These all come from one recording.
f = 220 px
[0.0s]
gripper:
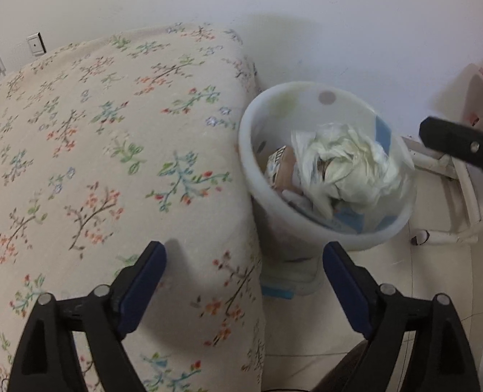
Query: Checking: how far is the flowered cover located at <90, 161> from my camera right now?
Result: ~14.7 centimetres
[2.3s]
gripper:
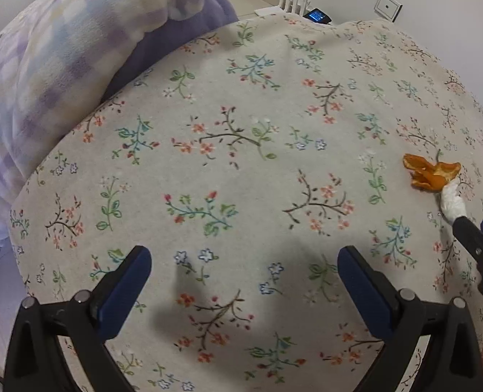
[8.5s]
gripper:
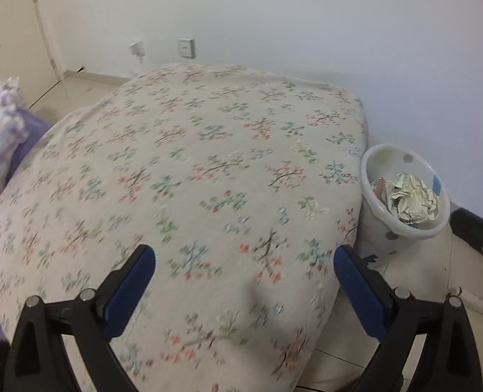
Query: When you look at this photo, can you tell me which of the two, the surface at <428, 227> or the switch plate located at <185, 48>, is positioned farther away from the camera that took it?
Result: The switch plate located at <185, 48>
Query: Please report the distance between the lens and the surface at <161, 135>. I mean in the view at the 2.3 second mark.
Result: ~16.9 centimetres
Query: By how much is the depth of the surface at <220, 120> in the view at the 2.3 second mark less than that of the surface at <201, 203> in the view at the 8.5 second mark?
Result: 8.7 centimetres
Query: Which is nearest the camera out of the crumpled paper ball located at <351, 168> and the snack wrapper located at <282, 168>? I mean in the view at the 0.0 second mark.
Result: The crumpled paper ball
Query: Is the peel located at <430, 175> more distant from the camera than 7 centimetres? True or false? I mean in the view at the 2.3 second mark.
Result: True
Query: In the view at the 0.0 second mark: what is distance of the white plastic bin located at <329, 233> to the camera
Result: ~14.6 centimetres
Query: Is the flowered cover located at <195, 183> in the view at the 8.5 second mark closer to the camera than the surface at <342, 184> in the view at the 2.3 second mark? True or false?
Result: False
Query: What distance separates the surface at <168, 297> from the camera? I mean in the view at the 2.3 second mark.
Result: ~13.4 centimetres
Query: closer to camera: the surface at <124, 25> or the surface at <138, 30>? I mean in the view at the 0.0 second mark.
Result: The surface at <138, 30>
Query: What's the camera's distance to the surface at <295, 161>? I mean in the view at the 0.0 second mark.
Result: ~19.1 centimetres
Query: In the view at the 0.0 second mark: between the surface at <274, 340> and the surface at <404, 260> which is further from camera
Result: The surface at <404, 260>
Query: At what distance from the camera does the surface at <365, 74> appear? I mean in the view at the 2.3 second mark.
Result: ~20.6 centimetres
